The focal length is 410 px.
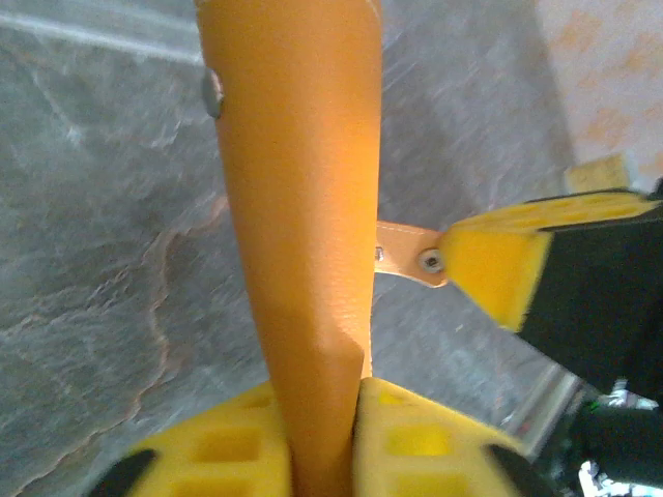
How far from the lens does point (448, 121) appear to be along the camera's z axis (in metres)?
0.302

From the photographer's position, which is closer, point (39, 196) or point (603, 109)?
point (39, 196)

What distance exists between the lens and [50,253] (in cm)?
11.4

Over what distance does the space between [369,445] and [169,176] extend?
11.6 centimetres

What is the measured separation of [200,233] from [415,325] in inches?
5.22

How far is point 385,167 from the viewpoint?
236 mm

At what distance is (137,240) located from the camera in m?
0.131

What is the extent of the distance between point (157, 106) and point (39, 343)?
8.6cm

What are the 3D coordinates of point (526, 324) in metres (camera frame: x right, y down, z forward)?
(0.063, 0.024, 0.128)

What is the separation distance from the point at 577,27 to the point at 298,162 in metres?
0.702

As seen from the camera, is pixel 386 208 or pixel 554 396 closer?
pixel 386 208

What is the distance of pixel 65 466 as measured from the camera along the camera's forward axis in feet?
0.351

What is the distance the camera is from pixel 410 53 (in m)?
0.282

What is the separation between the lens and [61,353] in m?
0.111

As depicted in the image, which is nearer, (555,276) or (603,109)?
(555,276)

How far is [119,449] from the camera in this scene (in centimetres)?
11.6

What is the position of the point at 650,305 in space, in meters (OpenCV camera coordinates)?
(0.091, 0.016, 0.114)

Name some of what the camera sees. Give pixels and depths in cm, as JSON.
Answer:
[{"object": "orange cover", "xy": [301, 207], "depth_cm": 5.8}]
